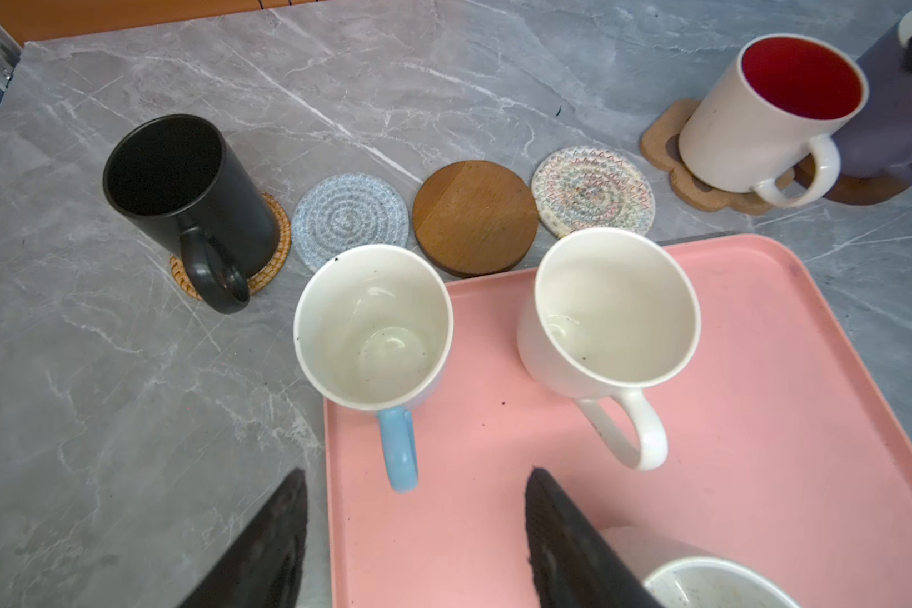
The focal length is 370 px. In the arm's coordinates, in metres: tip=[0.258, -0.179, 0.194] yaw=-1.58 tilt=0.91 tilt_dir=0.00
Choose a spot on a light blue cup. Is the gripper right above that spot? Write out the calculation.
Light blue cup: at (362, 373)
Where the gripper would land: (417, 483)
Offset right in the picture ≈ -0.041 m
Offset up in the picture ≈ 0.067 m
Picture right, in the arm's axes = (cos(yaw), sin(yaw)) = (cos(-1.58), sin(-1.58)) = (-0.009, -1.000)
Picture up, in the arm's axes = (-sin(yaw), cos(yaw)) = (1.000, -0.009)
Move = offset right · picture right + offset up · picture up = -0.041 · (-0.009, -1.000) + 0.067 · (1.000, -0.009) = (0.067, 0.040) m
Target = tip + move = (0.258, -0.179) + (0.067, 0.040) = (0.325, -0.139) m
Length of the move = √(0.067² + 0.040²) = 0.078 m
Lined up (within 0.02 m)? 0.078 ≥ 0.02, so no
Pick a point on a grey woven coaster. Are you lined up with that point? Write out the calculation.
Grey woven coaster: at (350, 211)
Where the gripper would land: (417, 483)
Offset right in the picture ≈ -0.058 m
Offset up in the picture ≈ 0.203 m
Picture right, in the arm's axes = (cos(yaw), sin(yaw)) = (cos(-1.58), sin(-1.58)) = (-0.009, -1.000)
Picture up, in the arm's axes = (-sin(yaw), cos(yaw)) = (1.000, -0.009)
Move = offset right · picture right + offset up · picture up = -0.058 · (-0.009, -1.000) + 0.203 · (1.000, -0.009) = (0.204, 0.056) m
Target = tip + move = (0.258, -0.179) + (0.204, 0.056) = (0.462, -0.123) m
Length of the move = √(0.204² + 0.056²) = 0.212 m
Lined up (within 0.02 m)? 0.212 ≥ 0.02, so no
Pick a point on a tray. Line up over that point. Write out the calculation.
Tray: at (792, 482)
Where the gripper would land: (417, 483)
Offset right in the picture ≈ 0.245 m
Offset up in the picture ≈ -0.005 m
Picture right, in the arm's axes = (cos(yaw), sin(yaw)) = (cos(-1.58), sin(-1.58)) = (-0.009, -1.000)
Picture up, in the arm's axes = (-sin(yaw), cos(yaw)) = (1.000, -0.009)
Move = offset right · picture right + offset up · picture up = 0.245 · (-0.009, -1.000) + (-0.005) · (1.000, -0.009) = (-0.007, -0.245) m
Target = tip + move = (0.258, -0.179) + (-0.007, -0.245) = (0.251, -0.424) m
Length of the move = √((-0.007)² + (-0.245)²) = 0.245 m
Lined up already (within 0.02 m)? 0.245 ≥ 0.02, so no
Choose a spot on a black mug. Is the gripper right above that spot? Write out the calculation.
Black mug: at (180, 185)
Where the gripper would land: (417, 483)
Offset right in the picture ≈ -0.186 m
Offset up in the picture ≈ 0.198 m
Picture right, in the arm's axes = (cos(yaw), sin(yaw)) = (cos(-1.58), sin(-1.58)) = (-0.009, -1.000)
Picture up, in the arm's axes = (-sin(yaw), cos(yaw)) = (1.000, -0.009)
Move = offset right · picture right + offset up · picture up = -0.186 · (-0.009, -1.000) + 0.198 · (1.000, -0.009) = (0.200, 0.184) m
Target = tip + move = (0.258, -0.179) + (0.200, 0.184) = (0.458, 0.005) m
Length of the move = √(0.200² + 0.184²) = 0.272 m
Lined up (within 0.02 m)? 0.272 ≥ 0.02, so no
